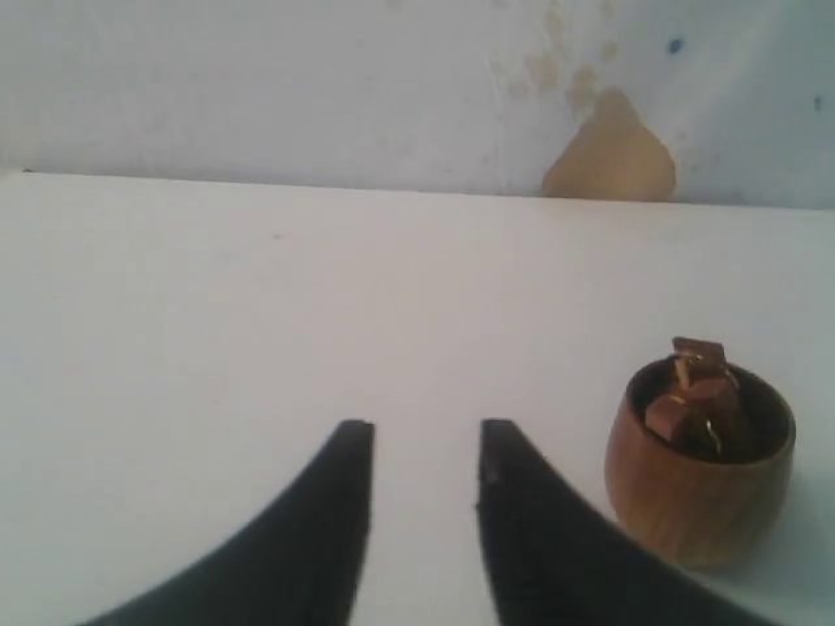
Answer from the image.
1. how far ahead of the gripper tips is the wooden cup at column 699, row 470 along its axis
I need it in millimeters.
Something like 103 millimeters.
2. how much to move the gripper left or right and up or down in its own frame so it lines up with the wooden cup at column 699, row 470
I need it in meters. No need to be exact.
The gripper should go 0.11 meters right and 0.08 meters down.
